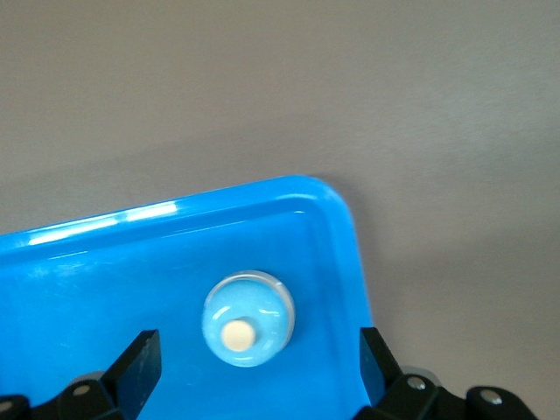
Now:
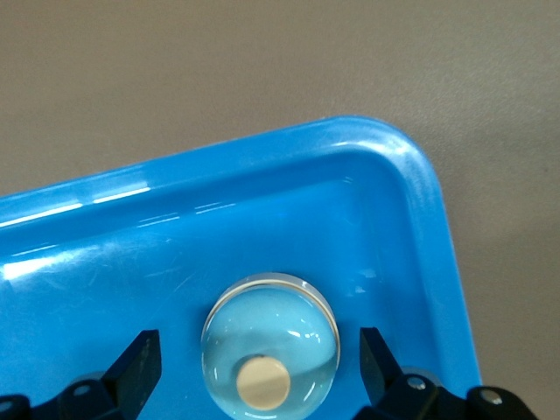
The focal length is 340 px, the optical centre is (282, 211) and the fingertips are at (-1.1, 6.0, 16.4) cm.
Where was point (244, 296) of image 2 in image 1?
[232, 284]
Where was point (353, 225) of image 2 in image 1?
[305, 241]
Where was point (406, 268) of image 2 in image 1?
[333, 269]
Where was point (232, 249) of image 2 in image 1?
[227, 253]
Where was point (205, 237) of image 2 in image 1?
[209, 245]
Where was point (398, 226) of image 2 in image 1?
[328, 243]
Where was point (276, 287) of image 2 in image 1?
[253, 280]
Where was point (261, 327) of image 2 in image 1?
[240, 303]
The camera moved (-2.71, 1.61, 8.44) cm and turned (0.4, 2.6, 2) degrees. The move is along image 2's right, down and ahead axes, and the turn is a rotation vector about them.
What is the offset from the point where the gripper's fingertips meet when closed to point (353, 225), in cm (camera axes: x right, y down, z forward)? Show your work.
Same point in image 1: (305, 241)
Lens distortion: small
Without the rotation = (305, 241) rotated by (-0.4, -2.6, -2) degrees = (291, 243)
Shift in x = 291 - 353 = -62 px
Pixels from centre = 291 - 282 = 9 px
Depth = (focal length * move right - pixels from centre * move ahead) / shift = (340 * (-2.71) - 9 * 8.44) / (-62) = (-921.4 - 75.96) / (-62) = -997.36 / (-62) = 16.1 cm
Right of the camera = (x - centre x) * depth / focal length = (353 - 282) * 16.1 / 340 = 3.4 cm
Down from the camera = (y - centre y) * depth / focal length = (225 - 211) * 16.1 / 340 = 0.7 cm
Offset = (right, down, depth) - fingertips = (3.4, 0.7, 16.1) - (-1.1, 6.0, 16.4) = (4.5, -5.3, -0.3) cm
Between the fingers? no
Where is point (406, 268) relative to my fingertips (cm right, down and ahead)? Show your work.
Same point in image 1: (333, 269)
Lens distortion: small
Without the rotation = (333, 269) rotated by (-0.4, -2.6, -2) degrees = (319, 270)
Shift in x = 319 - 406 = -87 px
Pixels from centre = 319 - 282 = 37 px
Depth = (focal length * move right - pixels from centre * move ahead) / shift = (340 * (-2.71) - 37 * 8.44) / (-87) = (-921.4 - 312.28) / (-87) = -1233.68 / (-87) = 14.2 cm
Right of the camera = (x - centre x) * depth / focal length = (406 - 282) * 14.2 / 340 = 5.2 cm
Down from the camera = (y - centre y) * depth / focal length = (268 - 211) * 14.2 / 340 = 2.4 cm
Offset = (right, down, depth) - fingertips = (5.2, 2.4, 14.2) - (-1.1, 6.0, 16.4) = (6.3, -3.6, -2.2) cm
Between the fingers? no
